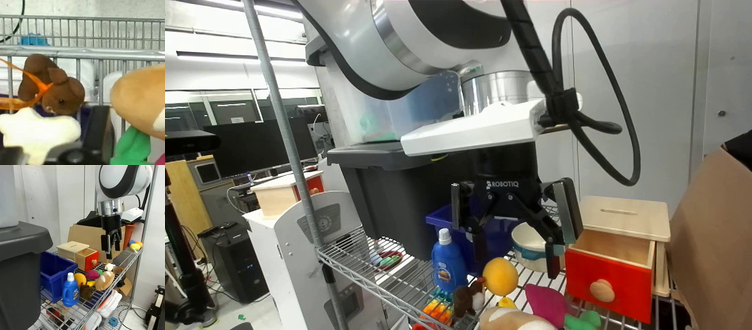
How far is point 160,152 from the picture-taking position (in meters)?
0.32

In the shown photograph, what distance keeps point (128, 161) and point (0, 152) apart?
0.21 m

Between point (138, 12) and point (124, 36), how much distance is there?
0.10 meters

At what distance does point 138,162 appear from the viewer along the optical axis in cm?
31.8

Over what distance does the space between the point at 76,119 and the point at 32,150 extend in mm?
43

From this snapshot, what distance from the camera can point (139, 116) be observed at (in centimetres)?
27.6

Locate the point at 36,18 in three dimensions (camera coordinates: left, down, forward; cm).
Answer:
(10.8, -15.5, 94.2)

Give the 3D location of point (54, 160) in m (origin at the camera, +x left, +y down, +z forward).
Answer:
(0.009, 0.025, 0.124)

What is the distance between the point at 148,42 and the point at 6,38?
0.39 metres

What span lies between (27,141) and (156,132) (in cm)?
10.7

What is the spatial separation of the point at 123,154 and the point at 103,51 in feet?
0.30

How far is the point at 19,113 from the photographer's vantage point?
0.32 m

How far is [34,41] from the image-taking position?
3.404 ft

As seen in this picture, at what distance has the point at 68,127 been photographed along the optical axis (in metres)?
0.32

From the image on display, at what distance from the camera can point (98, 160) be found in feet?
0.39

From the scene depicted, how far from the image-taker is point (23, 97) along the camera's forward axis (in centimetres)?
32.6

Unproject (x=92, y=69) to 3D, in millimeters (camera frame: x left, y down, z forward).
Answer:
(-22, -27, 771)

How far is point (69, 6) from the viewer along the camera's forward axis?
104.6 cm
